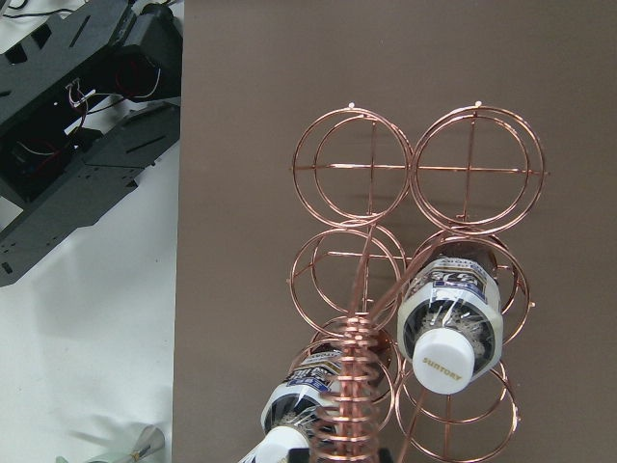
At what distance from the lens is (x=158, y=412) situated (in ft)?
2.255

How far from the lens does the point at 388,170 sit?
47.3cm

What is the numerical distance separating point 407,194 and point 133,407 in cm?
53.7

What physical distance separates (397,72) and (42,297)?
2.072 feet

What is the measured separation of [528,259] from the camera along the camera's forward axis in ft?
1.485

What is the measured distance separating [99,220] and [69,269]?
0.097 metres

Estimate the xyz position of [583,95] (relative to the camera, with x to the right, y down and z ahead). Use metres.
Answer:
(0.262, -0.133, 0.425)

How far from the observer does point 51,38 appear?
1.711 feet

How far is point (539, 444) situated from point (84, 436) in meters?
0.665

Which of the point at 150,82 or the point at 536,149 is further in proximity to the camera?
the point at 150,82

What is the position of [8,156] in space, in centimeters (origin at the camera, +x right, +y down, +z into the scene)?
(-33.1, -8.5, 49.2)

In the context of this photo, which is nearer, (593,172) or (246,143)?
(593,172)

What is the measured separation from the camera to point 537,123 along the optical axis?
1.435 feet

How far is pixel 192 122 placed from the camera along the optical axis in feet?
1.684

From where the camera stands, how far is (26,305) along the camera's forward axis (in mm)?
721

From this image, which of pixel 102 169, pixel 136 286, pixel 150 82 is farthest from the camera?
pixel 136 286

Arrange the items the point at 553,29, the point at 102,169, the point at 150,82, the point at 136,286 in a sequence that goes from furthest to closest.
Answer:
the point at 136,286 > the point at 150,82 > the point at 102,169 > the point at 553,29

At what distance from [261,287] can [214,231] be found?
86 mm

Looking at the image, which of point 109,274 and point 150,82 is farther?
point 109,274

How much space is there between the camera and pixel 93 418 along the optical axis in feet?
2.345

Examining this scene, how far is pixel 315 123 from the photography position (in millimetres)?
482

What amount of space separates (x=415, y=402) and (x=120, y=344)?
1.481ft

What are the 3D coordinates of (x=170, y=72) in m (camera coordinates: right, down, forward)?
(-0.166, -0.193, 0.535)
